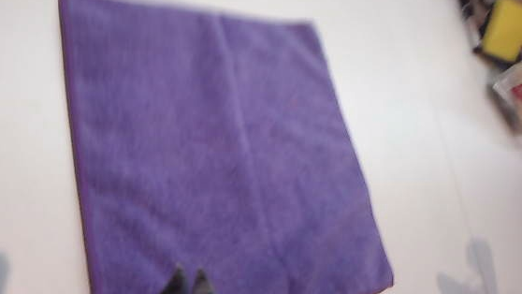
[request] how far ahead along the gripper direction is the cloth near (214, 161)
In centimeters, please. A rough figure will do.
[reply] Looks like 22 cm.
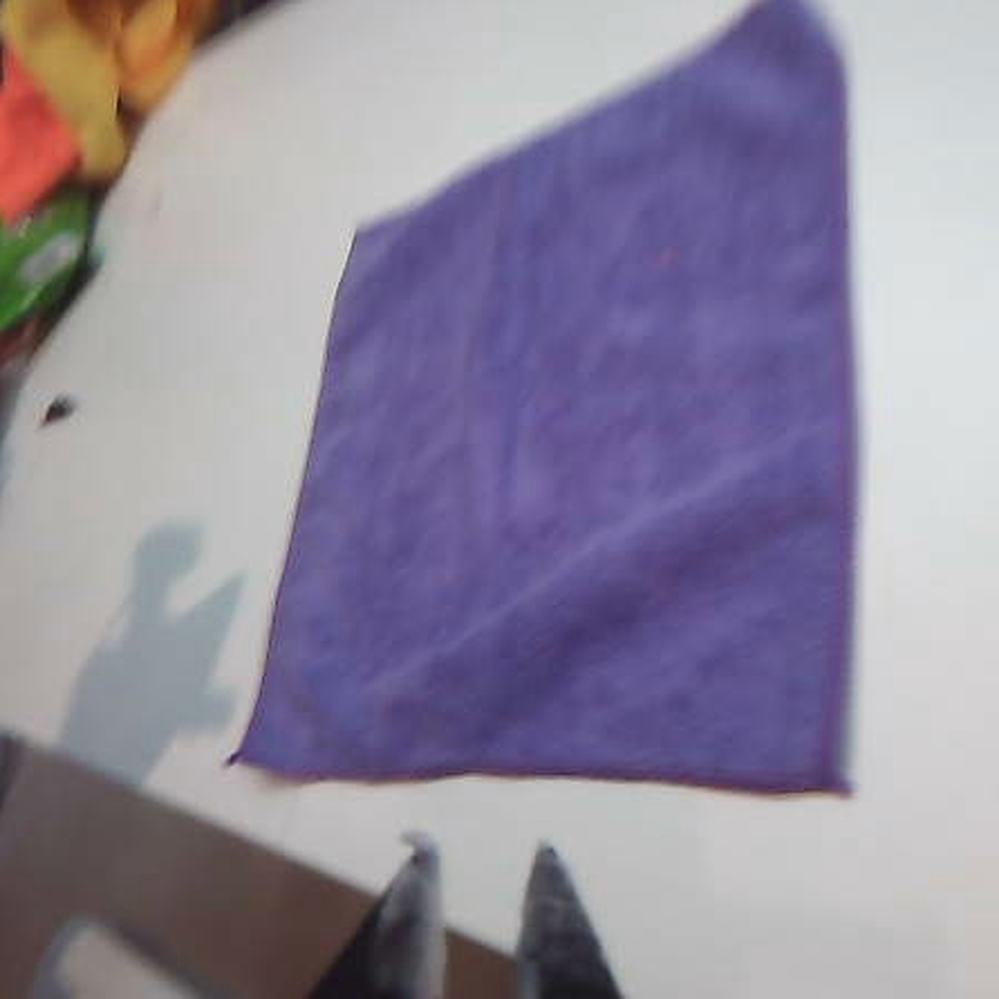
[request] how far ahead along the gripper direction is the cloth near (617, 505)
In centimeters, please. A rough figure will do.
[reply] Looks like 23 cm.
